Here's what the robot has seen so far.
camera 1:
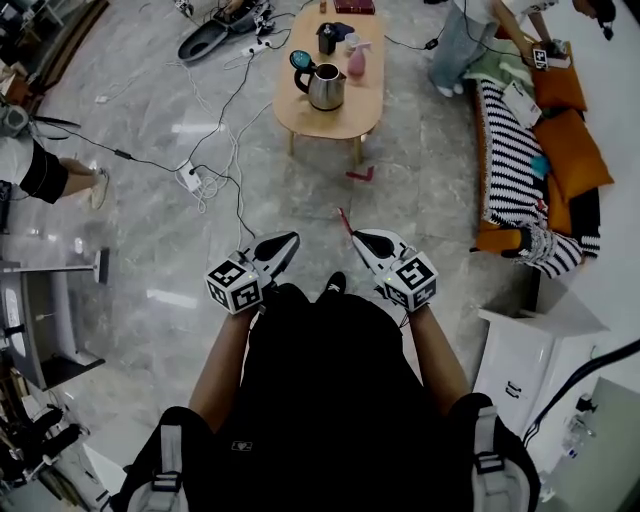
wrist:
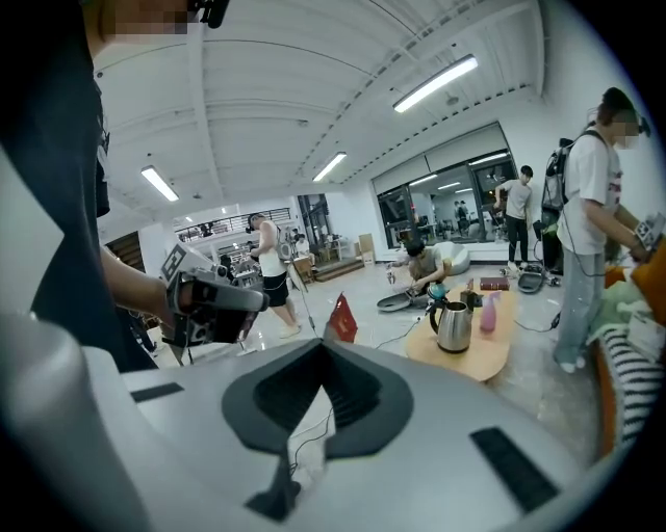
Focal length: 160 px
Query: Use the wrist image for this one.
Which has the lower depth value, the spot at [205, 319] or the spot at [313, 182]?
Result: the spot at [205, 319]
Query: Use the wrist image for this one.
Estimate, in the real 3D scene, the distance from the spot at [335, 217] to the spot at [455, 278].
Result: 4.39 metres
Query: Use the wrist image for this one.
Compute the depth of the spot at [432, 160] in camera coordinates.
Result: 2.72 metres
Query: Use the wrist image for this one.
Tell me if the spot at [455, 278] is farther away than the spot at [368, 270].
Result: no
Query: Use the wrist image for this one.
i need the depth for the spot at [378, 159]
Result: 3.62 metres
